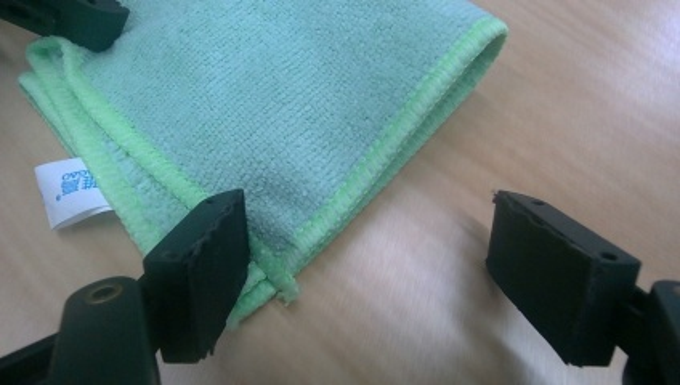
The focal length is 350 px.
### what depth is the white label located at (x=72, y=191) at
About 10.8 centimetres.

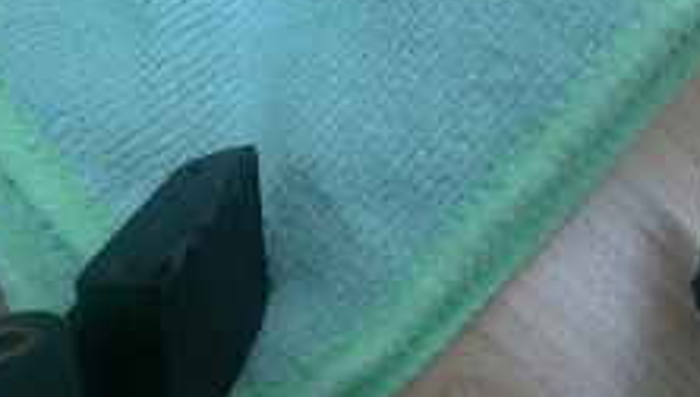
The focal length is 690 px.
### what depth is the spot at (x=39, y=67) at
About 10.0 centimetres.

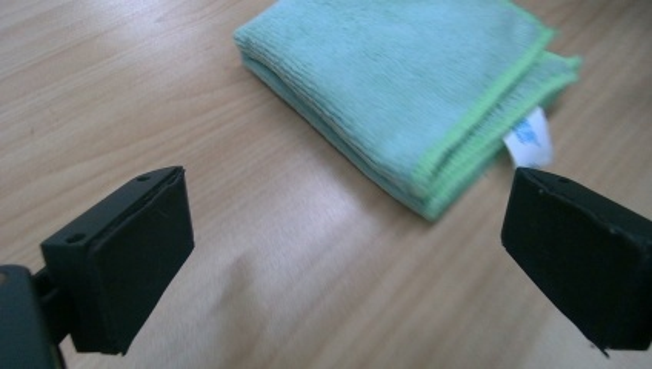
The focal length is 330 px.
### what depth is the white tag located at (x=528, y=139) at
About 14.2 centimetres.

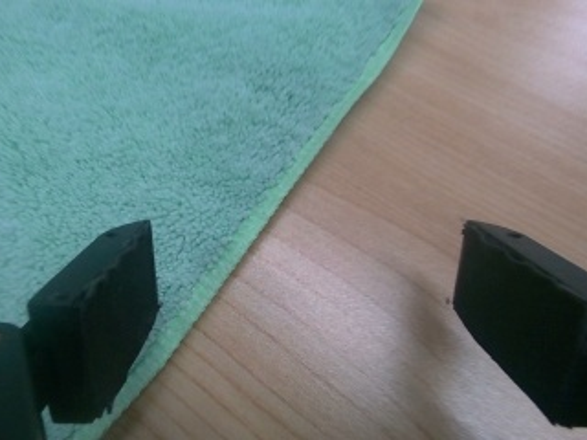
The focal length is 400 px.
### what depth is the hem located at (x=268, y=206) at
About 12.6 centimetres.

